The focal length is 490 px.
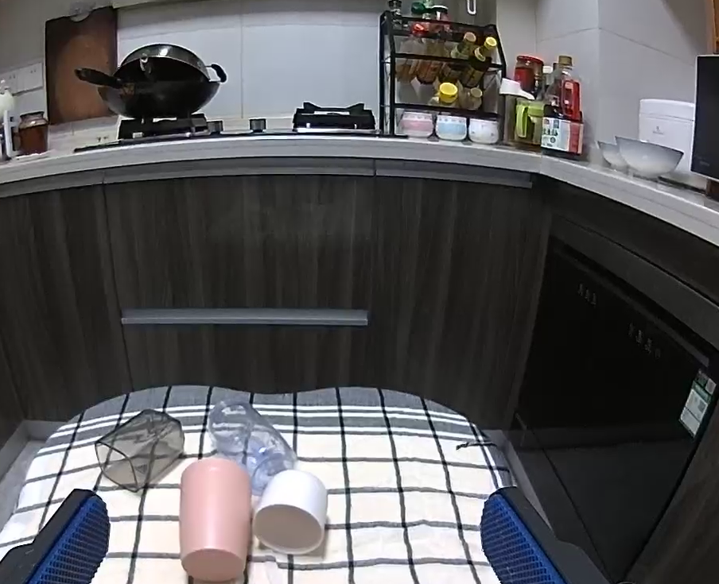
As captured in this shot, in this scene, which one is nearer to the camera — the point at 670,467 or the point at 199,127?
the point at 670,467

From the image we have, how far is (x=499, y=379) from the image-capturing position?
1204 mm

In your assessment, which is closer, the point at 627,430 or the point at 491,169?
the point at 627,430

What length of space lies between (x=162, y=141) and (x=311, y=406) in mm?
695

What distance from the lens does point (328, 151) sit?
968 millimetres

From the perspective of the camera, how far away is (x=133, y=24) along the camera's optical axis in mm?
1307

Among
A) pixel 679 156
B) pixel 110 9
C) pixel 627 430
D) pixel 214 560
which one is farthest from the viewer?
pixel 110 9

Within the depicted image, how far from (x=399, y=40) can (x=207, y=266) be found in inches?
32.82

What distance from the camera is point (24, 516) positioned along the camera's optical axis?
0.402 metres

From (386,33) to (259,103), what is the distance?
17.84 inches

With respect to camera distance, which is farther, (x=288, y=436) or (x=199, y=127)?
(x=199, y=127)

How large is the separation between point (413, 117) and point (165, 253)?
72.0 cm

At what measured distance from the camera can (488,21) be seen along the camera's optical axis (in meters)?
1.342

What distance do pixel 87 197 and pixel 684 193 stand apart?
1.181 m

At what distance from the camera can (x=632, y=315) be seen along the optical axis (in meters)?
0.725

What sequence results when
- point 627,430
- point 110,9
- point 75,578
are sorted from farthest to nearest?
point 110,9 > point 627,430 > point 75,578

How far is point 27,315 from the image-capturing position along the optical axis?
103.9 cm

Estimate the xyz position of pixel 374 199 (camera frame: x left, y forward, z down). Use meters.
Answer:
(-0.034, 1.031, -0.196)

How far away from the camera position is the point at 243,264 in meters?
1.058

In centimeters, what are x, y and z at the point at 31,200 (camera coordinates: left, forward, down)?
(74.8, 94.3, -24.0)

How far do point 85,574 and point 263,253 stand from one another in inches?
39.13

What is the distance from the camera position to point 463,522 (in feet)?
1.538

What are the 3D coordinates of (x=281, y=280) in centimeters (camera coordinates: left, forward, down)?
(17.2, 107.7, -2.7)
